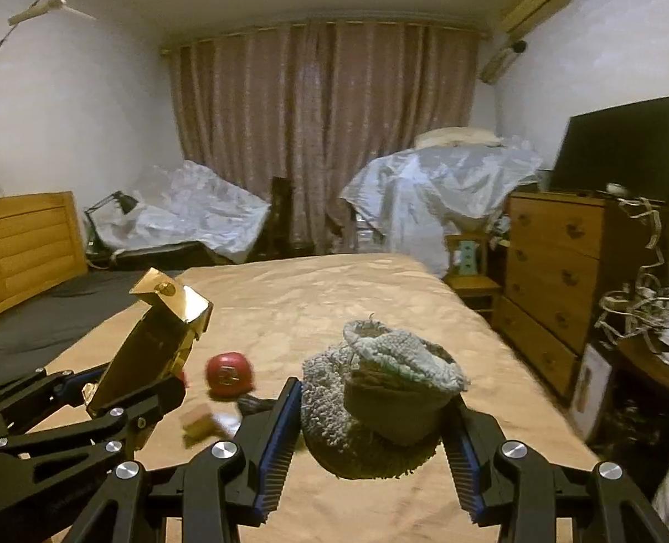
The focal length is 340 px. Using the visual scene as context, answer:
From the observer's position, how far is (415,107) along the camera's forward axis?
2.46 meters

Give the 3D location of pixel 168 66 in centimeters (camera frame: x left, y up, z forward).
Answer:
(154.8, 186.4, 239.3)

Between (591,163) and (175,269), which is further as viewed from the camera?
(175,269)

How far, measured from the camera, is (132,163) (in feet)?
7.06

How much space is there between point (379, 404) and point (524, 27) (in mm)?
2673

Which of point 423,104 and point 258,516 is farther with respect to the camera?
point 423,104

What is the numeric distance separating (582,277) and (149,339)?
4.300ft

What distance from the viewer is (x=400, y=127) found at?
2501 mm

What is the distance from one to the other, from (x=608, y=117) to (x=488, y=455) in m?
1.83

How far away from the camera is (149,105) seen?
7.502 feet

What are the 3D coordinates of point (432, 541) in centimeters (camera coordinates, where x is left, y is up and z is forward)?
(-8.2, -24.4, 22.7)

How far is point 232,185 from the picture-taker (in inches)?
100.36

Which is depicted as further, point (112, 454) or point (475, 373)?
point (475, 373)

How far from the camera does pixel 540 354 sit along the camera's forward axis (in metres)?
1.28

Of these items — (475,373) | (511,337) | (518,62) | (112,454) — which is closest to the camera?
(112,454)

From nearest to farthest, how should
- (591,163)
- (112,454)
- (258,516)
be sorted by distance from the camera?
(258,516), (112,454), (591,163)

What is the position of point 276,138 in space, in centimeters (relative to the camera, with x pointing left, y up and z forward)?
(47.7, 105.3, 251.8)

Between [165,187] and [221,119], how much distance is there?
739 millimetres

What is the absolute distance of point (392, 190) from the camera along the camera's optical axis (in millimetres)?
2070

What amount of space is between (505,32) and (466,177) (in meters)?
1.32

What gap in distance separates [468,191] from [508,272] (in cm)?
55.1

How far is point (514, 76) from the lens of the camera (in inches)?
79.78

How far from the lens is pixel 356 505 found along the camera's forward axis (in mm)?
280
